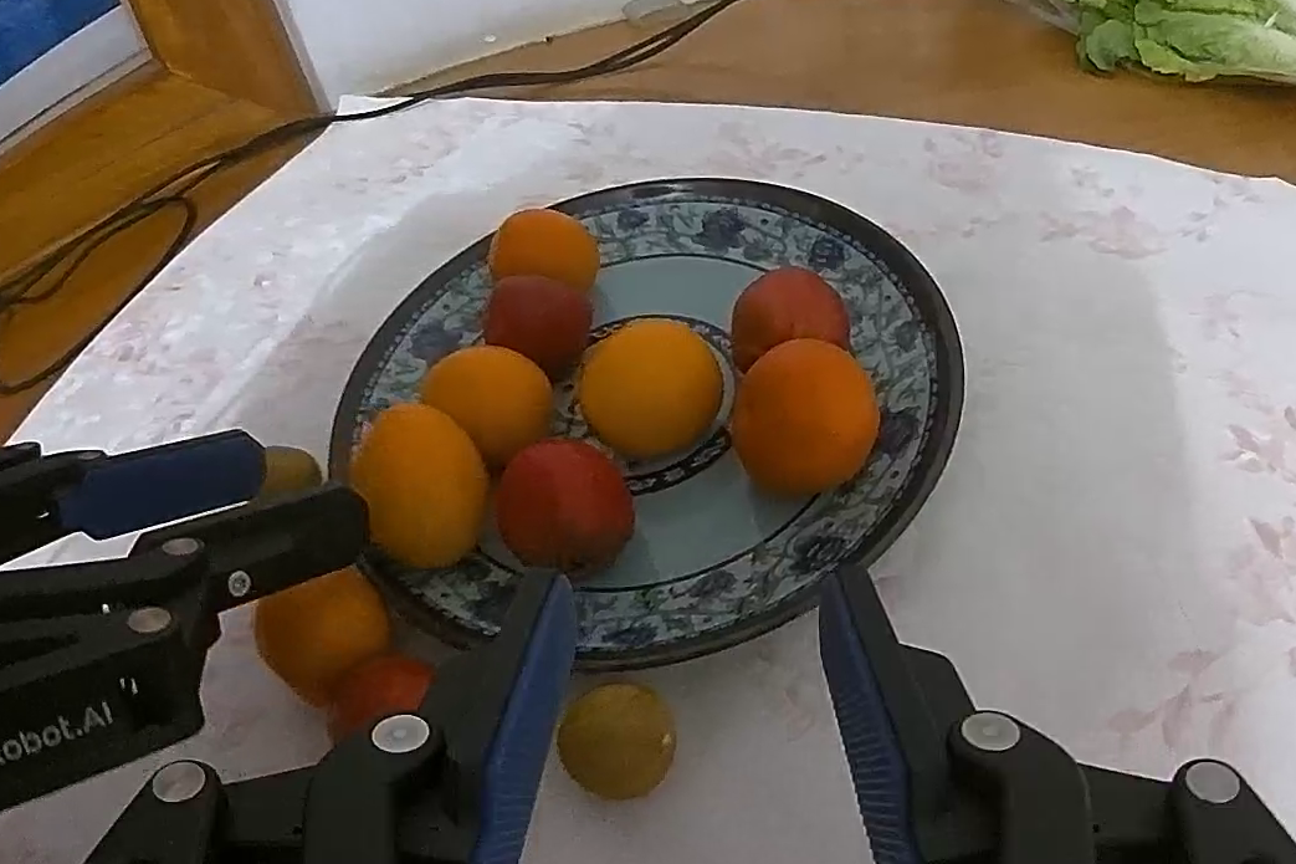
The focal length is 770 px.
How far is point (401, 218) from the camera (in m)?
0.321
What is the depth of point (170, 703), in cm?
8.3
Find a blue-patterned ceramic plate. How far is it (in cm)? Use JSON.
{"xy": [723, 563], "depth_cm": 17.4}
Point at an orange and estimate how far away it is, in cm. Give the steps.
Position in the image: (807, 412)
Endpoints: (777, 345), (829, 488)
Size in pixels = √((829 − 777)² + (488 − 345)²) = 152 px
Real size ≈ 3.4 cm
Depth = focal length × real size ÷ size in pixels = 770 × 3.4 ÷ 152 = 17.2 cm
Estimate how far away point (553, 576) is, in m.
0.112
